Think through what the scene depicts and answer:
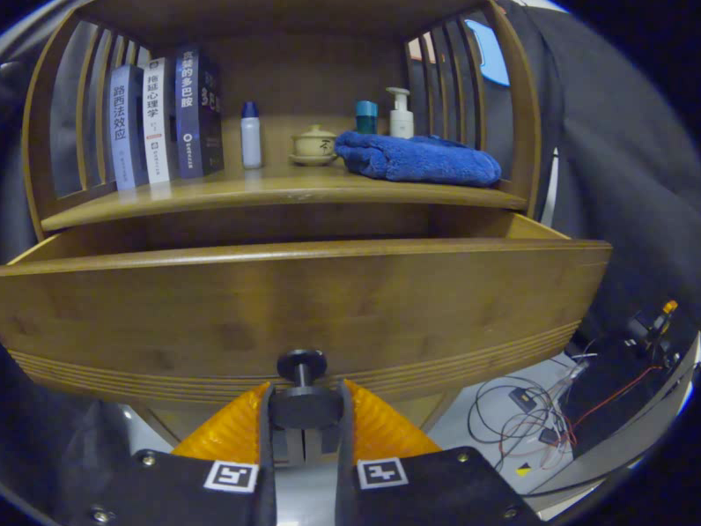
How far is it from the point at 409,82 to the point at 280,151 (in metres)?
0.33

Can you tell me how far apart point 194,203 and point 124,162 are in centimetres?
24.7

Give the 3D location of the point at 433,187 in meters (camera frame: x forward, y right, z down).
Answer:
(0.285, 0.089, -0.091)

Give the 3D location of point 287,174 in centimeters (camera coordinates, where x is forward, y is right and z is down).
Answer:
(33.8, -7.5, -12.8)

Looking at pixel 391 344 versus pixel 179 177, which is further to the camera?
pixel 179 177

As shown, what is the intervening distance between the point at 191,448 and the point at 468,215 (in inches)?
15.44

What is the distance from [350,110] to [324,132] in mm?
138

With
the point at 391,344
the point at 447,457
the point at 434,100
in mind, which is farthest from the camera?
the point at 434,100

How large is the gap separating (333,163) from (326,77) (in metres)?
0.22

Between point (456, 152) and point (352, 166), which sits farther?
point (352, 166)

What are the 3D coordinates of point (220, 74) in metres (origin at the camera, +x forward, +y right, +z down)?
(0.407, -0.232, -0.437)

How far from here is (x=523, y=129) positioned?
25.3cm

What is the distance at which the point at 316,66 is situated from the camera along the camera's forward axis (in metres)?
0.45

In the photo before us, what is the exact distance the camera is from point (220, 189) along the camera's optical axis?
0.784 ft

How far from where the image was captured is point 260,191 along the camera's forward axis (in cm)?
22.4

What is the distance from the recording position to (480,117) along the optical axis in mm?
324

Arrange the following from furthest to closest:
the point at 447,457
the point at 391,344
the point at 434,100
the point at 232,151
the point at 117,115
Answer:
the point at 232,151
the point at 434,100
the point at 117,115
the point at 391,344
the point at 447,457

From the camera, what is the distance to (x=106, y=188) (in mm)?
294

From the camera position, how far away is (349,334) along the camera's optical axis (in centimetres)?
14.5

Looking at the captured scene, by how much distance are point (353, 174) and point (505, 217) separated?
19.4 centimetres

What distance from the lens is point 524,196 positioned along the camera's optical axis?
287mm

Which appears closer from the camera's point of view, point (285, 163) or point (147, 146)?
point (147, 146)

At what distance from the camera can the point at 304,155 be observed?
0.44 metres
